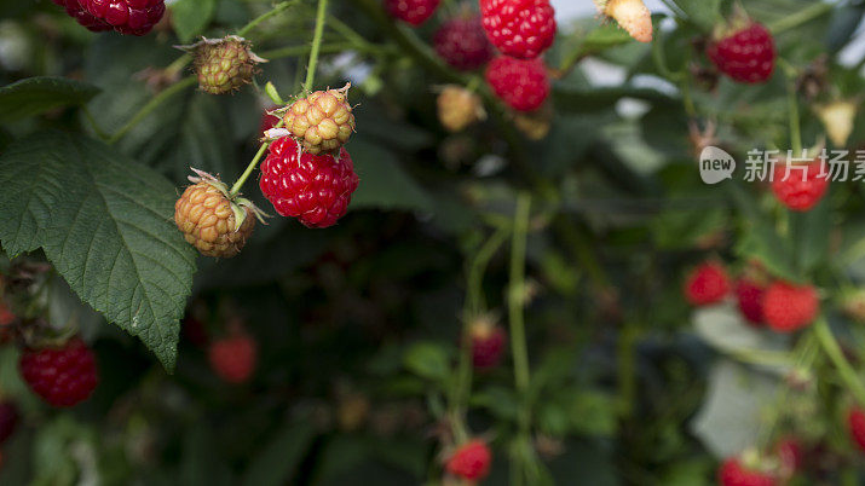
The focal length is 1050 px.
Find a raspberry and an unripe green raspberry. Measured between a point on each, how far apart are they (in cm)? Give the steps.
Raspberry: at (307, 184), depth: about 25.1 cm
Unripe green raspberry: at (321, 121), depth: about 24.0 cm
Offset across the image: about 1.5 cm
Depth offset = 25.1 - 24.0 = 1.1 cm
Distance = sqrt(offset across the image^2 + depth offset^2) = sqrt(1.5^2 + 1.1^2) = 1.9 cm
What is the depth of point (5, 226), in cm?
25.5
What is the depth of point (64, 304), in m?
0.32
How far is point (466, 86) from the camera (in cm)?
39.9
